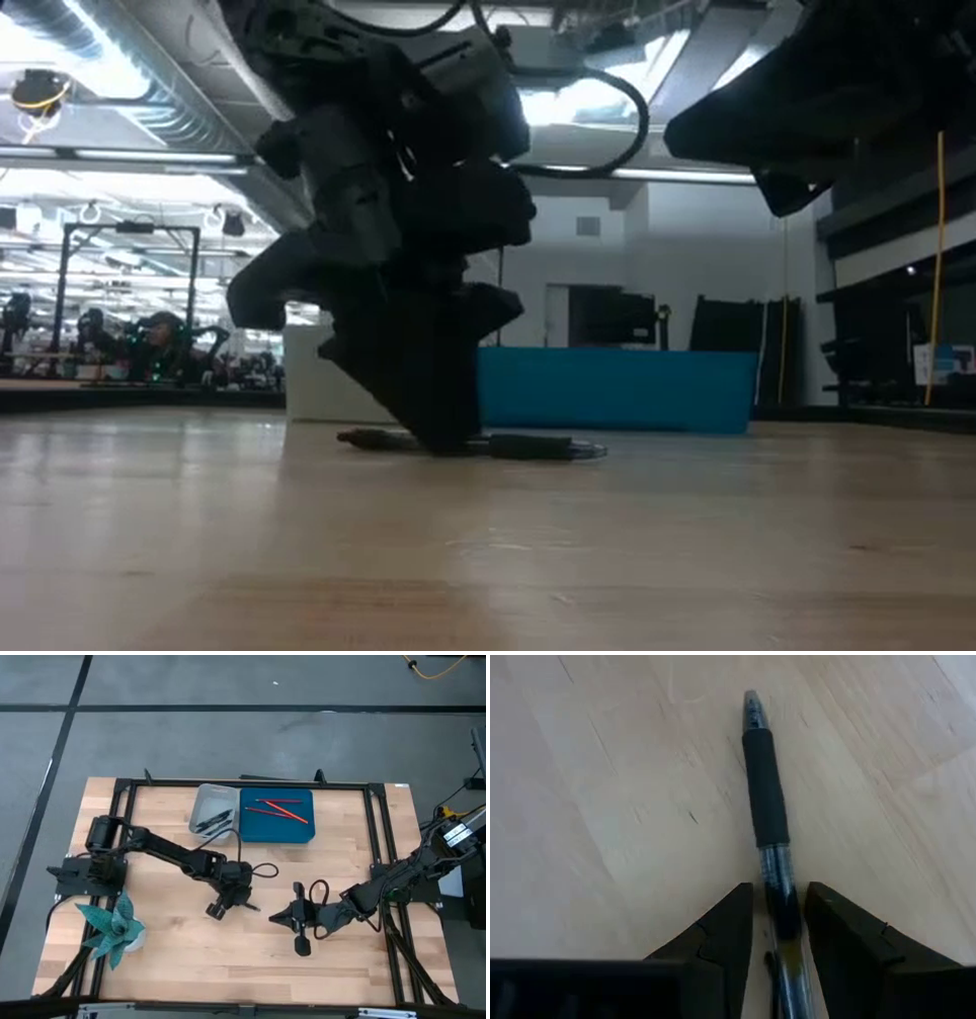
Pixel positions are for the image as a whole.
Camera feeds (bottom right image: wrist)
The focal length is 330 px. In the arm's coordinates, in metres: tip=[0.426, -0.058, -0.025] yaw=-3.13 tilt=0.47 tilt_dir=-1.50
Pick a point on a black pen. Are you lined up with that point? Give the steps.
Black pen: pixel (766, 797)
Where the gripper would land: (781, 897)
Error right in the image ~ -0.005 m
Error up in the image ~ 0.029 m
Image right, in the arm's axes = (cos(yaw), sin(yaw)) = (cos(-3.13), sin(-3.13)) = (-1.000, -0.012)
Image up, in the arm's axes = (-sin(yaw), cos(yaw)) = (0.012, -1.000)
Move = error right * image right + error up * image up = -0.005 * (-1.000, -0.012) + 0.029 * (0.012, -1.000) = (0.005, -0.029) m
New position = tip + move = (0.426, -0.058) + (0.005, -0.029) = (0.431, -0.087) m
Length of the move = sqrt(0.005**2 + (-0.029)**2) = 0.029 m
Lined up (within 0.02 m)? 0.029 >= 0.02, so no
